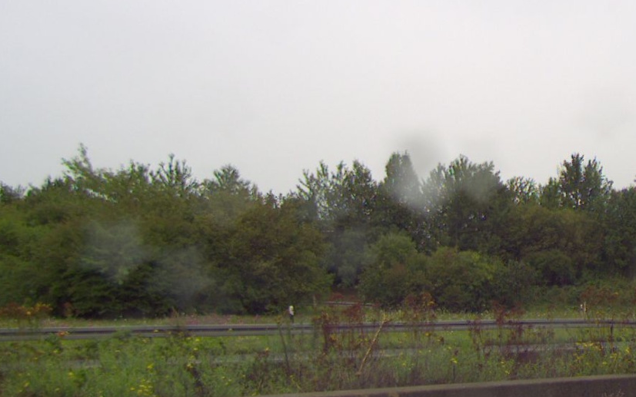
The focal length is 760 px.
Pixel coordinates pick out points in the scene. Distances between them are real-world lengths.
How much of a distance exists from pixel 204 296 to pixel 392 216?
3268 cm

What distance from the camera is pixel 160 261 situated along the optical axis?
113ft

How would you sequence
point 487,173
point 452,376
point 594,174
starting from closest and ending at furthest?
1. point 452,376
2. point 487,173
3. point 594,174

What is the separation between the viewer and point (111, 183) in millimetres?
37881

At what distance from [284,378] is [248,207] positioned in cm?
3093

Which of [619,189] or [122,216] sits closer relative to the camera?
[122,216]

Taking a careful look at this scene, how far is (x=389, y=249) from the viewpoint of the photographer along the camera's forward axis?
139 ft

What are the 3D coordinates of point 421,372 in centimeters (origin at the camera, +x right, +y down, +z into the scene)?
(64, 104, 463)

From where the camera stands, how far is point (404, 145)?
68479mm

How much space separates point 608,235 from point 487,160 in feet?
52.8

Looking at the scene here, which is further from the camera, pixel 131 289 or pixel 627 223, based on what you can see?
pixel 627 223

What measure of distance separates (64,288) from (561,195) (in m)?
45.4

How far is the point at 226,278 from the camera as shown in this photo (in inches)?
1362

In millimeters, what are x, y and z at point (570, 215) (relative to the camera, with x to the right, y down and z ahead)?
(20957, 1206, 60833)

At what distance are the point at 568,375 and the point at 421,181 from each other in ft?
206

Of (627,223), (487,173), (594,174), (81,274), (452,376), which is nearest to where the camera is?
(452,376)

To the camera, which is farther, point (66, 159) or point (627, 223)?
point (627, 223)

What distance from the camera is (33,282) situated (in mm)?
34614

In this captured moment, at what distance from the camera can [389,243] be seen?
42487 millimetres

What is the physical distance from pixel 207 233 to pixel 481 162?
1519 inches

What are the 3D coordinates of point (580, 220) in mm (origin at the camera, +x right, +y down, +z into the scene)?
(22611, 1696, 63026)

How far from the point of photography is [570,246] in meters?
60.5

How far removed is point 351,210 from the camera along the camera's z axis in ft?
214
